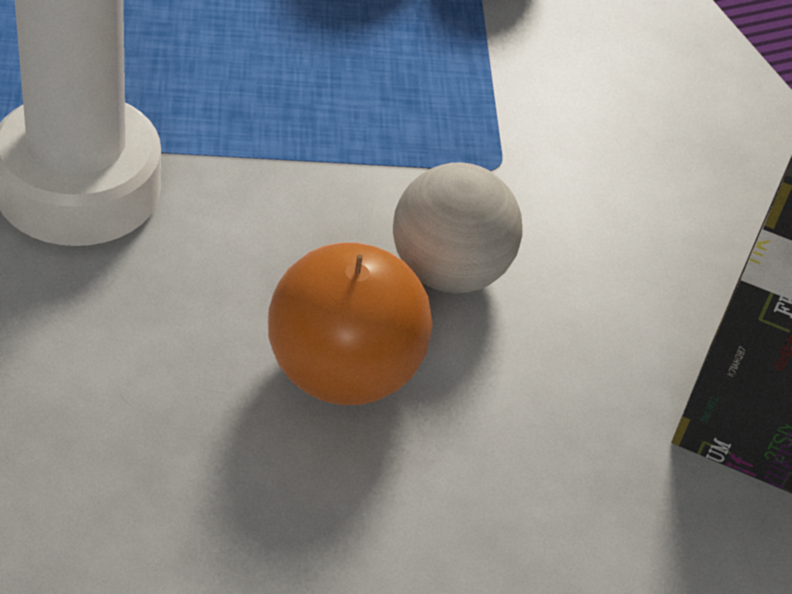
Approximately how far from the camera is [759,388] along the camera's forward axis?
65.6cm

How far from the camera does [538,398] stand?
2.337ft

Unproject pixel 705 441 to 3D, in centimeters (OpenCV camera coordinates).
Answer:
(14.2, 6.6, 69.3)

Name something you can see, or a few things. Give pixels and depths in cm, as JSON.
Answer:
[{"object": "ball", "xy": [458, 228], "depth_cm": 70.4}]

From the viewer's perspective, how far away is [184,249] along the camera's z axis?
2.455ft

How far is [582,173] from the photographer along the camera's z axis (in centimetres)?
82.0

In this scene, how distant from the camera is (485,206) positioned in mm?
708

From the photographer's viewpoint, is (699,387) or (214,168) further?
(214,168)

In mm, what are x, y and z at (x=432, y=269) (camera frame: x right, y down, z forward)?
(17, -13, 716)

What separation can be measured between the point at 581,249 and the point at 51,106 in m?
0.276

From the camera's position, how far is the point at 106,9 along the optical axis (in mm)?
662

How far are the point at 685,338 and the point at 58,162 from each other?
316 millimetres

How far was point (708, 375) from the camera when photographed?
664 mm

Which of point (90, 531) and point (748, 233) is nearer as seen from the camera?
point (90, 531)

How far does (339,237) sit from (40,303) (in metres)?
0.152

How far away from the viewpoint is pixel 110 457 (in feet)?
2.169

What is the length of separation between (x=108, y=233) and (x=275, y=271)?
0.272 feet

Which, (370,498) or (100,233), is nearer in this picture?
(370,498)
